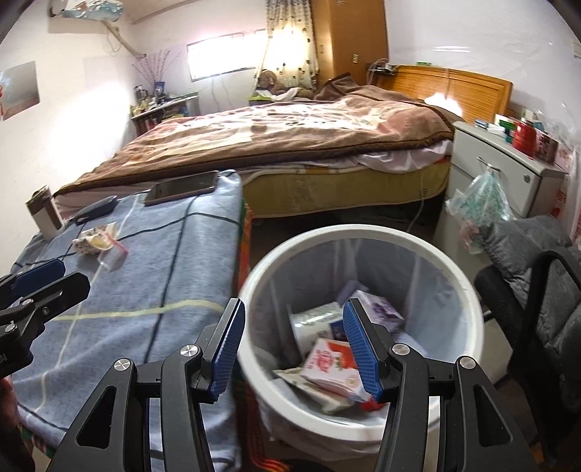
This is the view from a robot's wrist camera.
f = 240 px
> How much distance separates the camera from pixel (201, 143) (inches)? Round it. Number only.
38
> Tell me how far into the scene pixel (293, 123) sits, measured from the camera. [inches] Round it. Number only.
43
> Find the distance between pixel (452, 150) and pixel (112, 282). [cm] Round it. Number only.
101
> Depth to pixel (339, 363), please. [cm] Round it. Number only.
21
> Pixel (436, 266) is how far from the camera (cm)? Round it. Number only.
24
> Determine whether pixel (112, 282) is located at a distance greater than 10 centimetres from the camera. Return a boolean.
True
